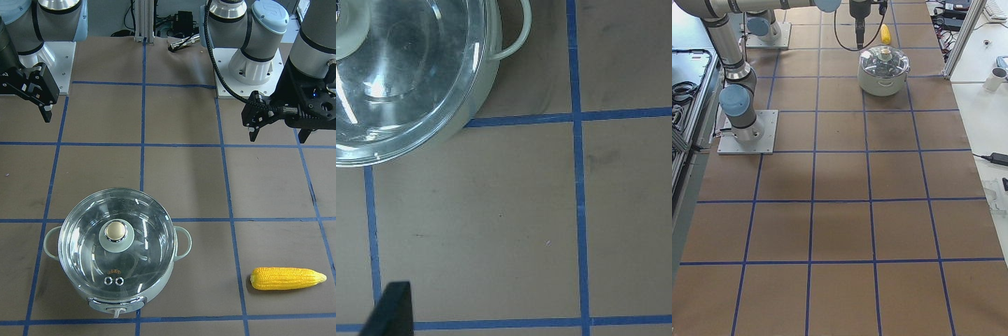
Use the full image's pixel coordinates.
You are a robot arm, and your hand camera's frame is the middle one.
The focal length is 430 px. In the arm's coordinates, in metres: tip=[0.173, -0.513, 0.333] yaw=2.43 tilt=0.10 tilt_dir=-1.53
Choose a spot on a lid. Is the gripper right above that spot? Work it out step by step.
Lid: pixel (394, 62)
Going straight down, the gripper lands at: (540, 172)
Gap right in the picture ≈ -0.144 m
Gap up in the picture ≈ 0.120 m
Picture right, in the arm's axes = (cos(yaw), sin(yaw)) = (cos(2.43), sin(2.43)) = (-0.757, 0.653)
Picture up, in the arm's axes = (-sin(yaw), cos(yaw)) = (-0.653, -0.757)
Move = gap right × picture right + gap up × picture up = -0.144 × (-0.757, 0.653) + 0.120 × (-0.653, -0.757) = (0.031, -0.185) m
Target = tip + move = (0.173, -0.513) + (0.031, -0.185) = (0.204, -0.698) m
Length of the move = √(0.031² + (-0.185)²) = 0.188 m
Lined up (within 0.02 m)? 0.188 ≥ 0.02, so no
